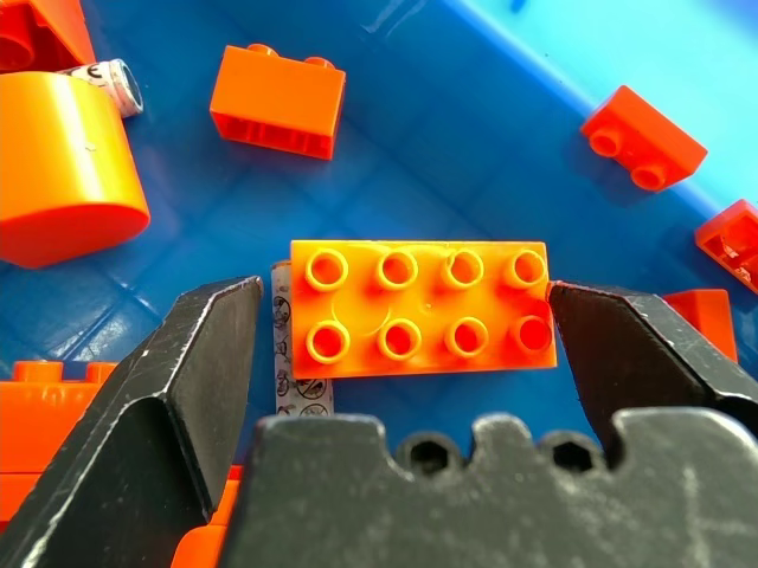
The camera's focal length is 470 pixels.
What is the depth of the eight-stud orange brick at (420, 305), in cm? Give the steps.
Physical size ≈ 5.9 cm
Endpoints: (292, 310), (548, 302)
Size in the image = √((548 − 292)² + (310 − 302)²) = 256 px
Distance = focal length × physical size ÷ size in the image = 470 × 5.9 ÷ 256 = 10.8 cm
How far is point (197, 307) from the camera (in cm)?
7.4
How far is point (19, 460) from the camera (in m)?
0.09
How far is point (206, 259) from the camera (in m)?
0.12
